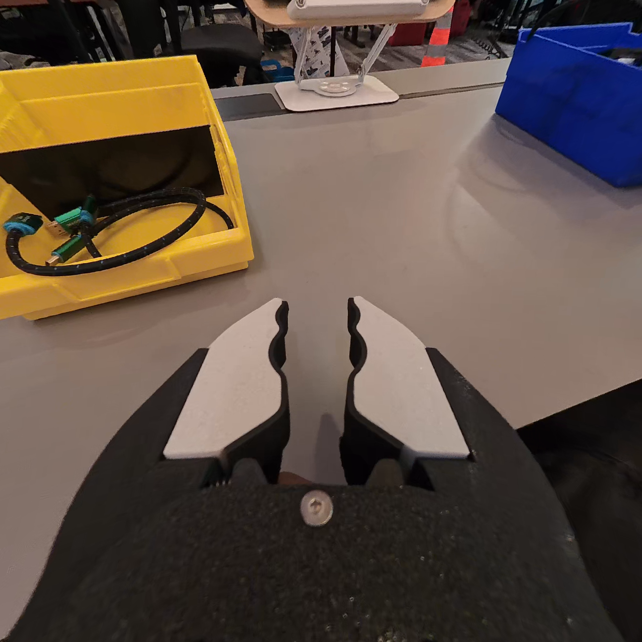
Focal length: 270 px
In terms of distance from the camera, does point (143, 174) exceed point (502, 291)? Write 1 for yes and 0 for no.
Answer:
1
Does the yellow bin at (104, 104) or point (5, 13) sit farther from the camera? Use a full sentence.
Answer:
Comparing the yellow bin at (104, 104) with point (5, 13), the object at greater depth is point (5, 13).
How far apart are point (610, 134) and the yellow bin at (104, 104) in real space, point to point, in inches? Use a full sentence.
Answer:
The estimated distance from the yellow bin at (104, 104) to point (610, 134) is 24.5 inches.
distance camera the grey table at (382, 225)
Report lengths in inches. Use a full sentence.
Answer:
Judging by eye, the grey table at (382, 225) is 12.0 inches from the camera.
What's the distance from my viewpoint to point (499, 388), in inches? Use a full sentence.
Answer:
The depth of point (499, 388) is 7.7 inches.
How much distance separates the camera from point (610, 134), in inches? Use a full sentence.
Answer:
The z-distance from the camera to point (610, 134) is 13.1 inches.
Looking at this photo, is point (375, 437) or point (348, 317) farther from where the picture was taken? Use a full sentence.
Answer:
Looking at point (375, 437) and point (348, 317), the one further back is point (348, 317).
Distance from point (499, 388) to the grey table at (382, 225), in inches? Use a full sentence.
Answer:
The direct distance between the grey table at (382, 225) and point (499, 388) works out to 7.9 inches.
